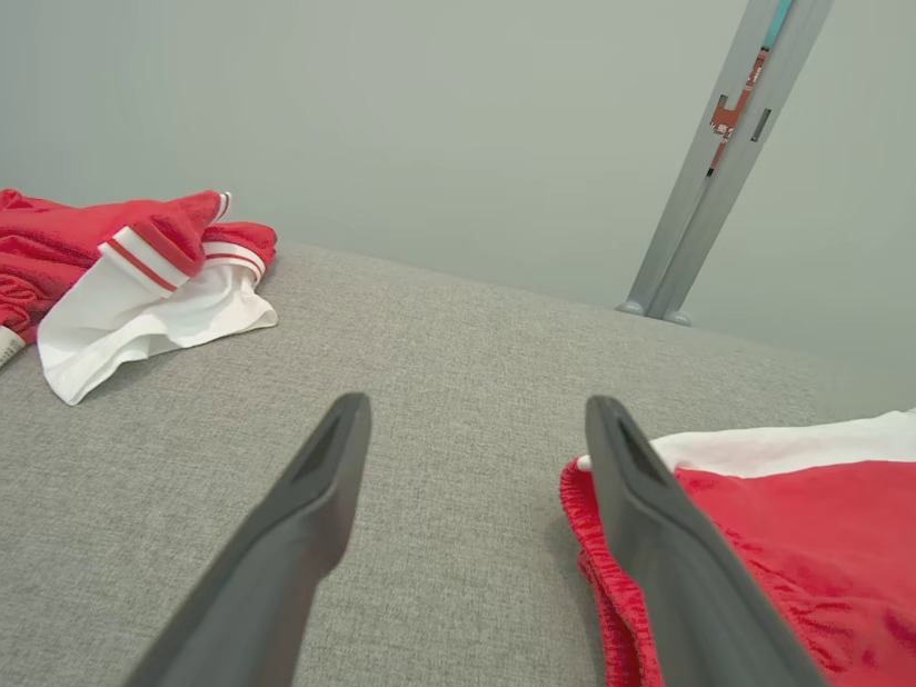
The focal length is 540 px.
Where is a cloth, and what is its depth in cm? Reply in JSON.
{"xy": [157, 301], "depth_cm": 28.0}
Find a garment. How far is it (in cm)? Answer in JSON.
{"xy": [19, 242], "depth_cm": 28.2}
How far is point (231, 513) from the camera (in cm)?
21.4
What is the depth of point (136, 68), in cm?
61.4
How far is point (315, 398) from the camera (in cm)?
27.0
